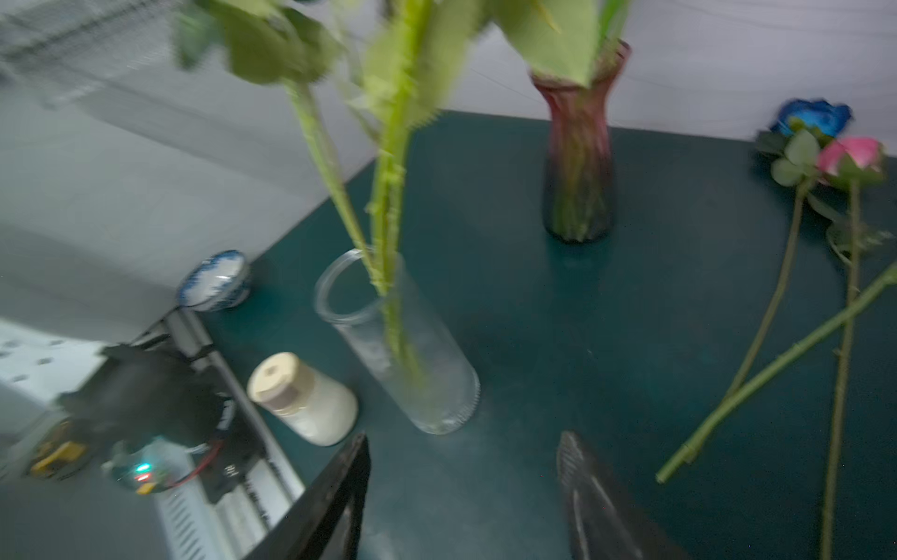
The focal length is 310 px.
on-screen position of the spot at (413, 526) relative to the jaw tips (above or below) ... below
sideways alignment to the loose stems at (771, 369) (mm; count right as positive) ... 290
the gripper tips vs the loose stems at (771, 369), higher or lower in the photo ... lower
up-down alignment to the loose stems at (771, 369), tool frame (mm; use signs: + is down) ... 122
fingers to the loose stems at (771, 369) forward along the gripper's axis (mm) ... 159
